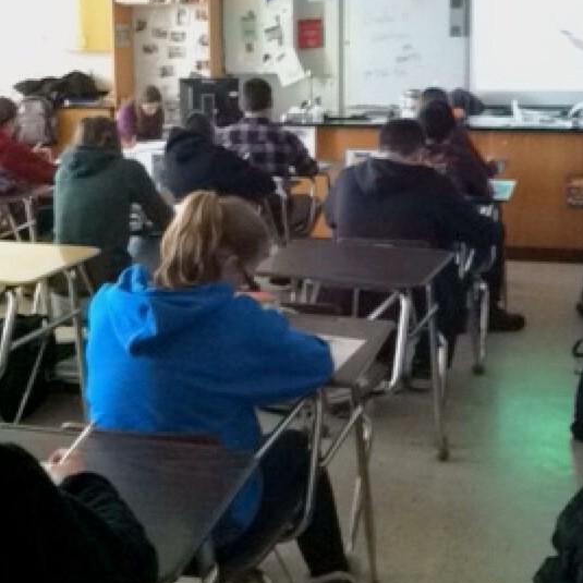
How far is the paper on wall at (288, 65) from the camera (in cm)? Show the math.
Edges: (281, 50), (296, 83)
Real span ≈ 28.7 cm
Span in pixels = √((296 − 281)² + (83 − 50)²) = 36 px
Focal length ≈ 1080 px
Distance = focal length × real span ÷ span in pixels = 1080 × 28.7 ÷ 36 = 861.0 cm
